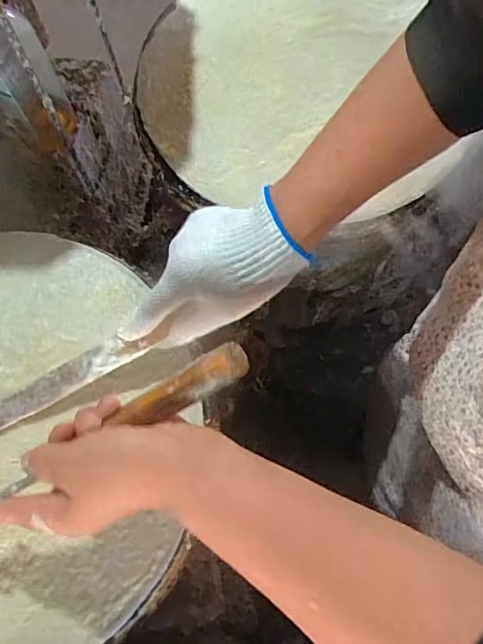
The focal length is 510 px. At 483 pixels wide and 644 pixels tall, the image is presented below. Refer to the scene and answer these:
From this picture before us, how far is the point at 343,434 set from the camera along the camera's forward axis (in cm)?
135.1

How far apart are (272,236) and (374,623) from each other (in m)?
0.244

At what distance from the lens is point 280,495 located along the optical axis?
11.99 inches

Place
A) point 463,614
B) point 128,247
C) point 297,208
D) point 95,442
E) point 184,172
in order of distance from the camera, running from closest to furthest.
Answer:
point 463,614, point 95,442, point 297,208, point 184,172, point 128,247

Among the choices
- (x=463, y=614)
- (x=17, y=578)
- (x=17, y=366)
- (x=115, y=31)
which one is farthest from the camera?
(x=115, y=31)

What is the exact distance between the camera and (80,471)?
0.314 metres

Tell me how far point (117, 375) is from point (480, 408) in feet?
0.995

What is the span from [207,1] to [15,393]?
20.21 inches

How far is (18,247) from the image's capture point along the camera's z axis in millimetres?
508

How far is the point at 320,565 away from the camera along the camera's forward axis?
28.0 cm

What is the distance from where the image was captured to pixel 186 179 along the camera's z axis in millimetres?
537

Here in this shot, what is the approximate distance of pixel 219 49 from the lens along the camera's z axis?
582 mm

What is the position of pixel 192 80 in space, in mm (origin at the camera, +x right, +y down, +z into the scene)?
(-57, -278, 568)

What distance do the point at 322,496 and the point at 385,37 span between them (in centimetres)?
52.8

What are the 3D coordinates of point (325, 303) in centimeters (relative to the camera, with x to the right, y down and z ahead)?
(12.7, -3.1, 78.8)

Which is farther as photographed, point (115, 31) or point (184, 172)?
point (115, 31)

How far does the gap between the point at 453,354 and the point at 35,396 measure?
366mm

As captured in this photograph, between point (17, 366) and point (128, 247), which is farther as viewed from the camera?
point (128, 247)

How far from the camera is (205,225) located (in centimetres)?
39.9

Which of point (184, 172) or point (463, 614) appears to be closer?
point (463, 614)

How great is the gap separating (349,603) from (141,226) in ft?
2.834

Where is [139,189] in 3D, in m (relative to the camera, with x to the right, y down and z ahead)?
(-0.211, -0.275, 1.031)

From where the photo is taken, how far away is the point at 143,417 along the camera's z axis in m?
0.330
